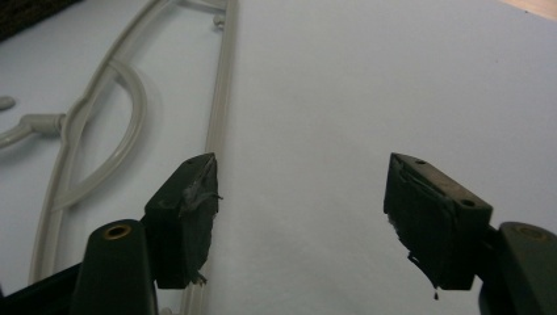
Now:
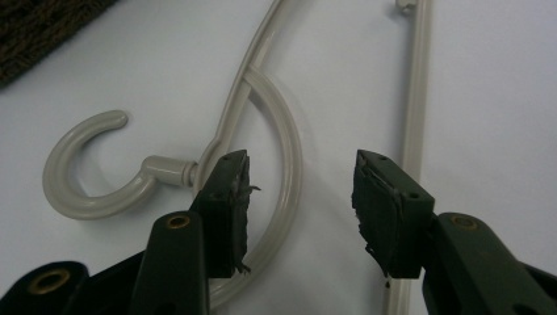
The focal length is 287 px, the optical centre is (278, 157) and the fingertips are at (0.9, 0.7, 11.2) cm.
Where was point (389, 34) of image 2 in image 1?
[212, 41]
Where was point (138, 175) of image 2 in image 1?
[17, 126]
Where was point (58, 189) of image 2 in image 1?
out of view
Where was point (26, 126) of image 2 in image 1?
out of view
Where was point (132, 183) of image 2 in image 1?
[10, 134]
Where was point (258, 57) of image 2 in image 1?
[121, 51]
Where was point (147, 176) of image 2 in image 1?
[25, 124]
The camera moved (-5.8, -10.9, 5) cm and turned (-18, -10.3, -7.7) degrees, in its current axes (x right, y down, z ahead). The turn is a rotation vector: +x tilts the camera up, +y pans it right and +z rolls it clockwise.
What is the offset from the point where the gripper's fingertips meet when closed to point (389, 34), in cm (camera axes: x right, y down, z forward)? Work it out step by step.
Match in image 1: (212, 41)
Lens distortion: small
Corrected for the turn = (212, 41) rotated by (18, 10.3, 7.7) degrees = (283, -86)
Disparity in y = -86 - 34 = -120 px
Pixels from centre = -86 - 157 = -243 px
Depth = (focal length * move down - pixels from centre * move ahead) / disparity = (287 * (-10.9) - (-243) * 5) / (-120) = (-3128.3 - (-1215)) / (-120) = -1913.3 / (-120) = 15.9 cm
Right of the camera = (x - centre x) * depth / focal length = (389 - 278) * 15.9 / 287 = 6.1 cm
Down from the camera = (y - centre y) * depth / focal length = (34 - 157) * 15.9 / 287 = -6.8 cm
Offset = (right, down, depth) - fingertips = (6.1, -6.8, 15.9) - (0.9, 0.7, 11.2) = (5.2, -7.5, 4.7) cm
Between the fingers? no
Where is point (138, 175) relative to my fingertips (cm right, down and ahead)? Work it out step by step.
Match in image 1: (17, 126)
Lens distortion: small
Corrected for the turn = (17, 126) rotated by (18, 10.3, 7.7) degrees = (91, 8)
Disparity in y = 8 - 175 = -167 px
Pixels from centre = 8 - 157 = -149 px
Depth = (focal length * move down - pixels from centre * move ahead) / disparity = (287 * (-10.9) - (-149) * 5) / (-167) = (-3128.3 - (-745)) / (-167) = -2383.3 / (-167) = 14.3 cm
Right of the camera = (x - centre x) * depth / focal length = (138 - 278) * 14.3 / 287 = -7.0 cm
Down from the camera = (y - centre y) * depth / focal length = (175 - 157) * 14.3 / 287 = 0.9 cm
Offset = (right, down, depth) - fingertips = (-7.0, 0.9, 14.3) - (0.9, 0.7, 11.2) = (-7.9, 0.2, 3.1) cm
Between the fingers? no
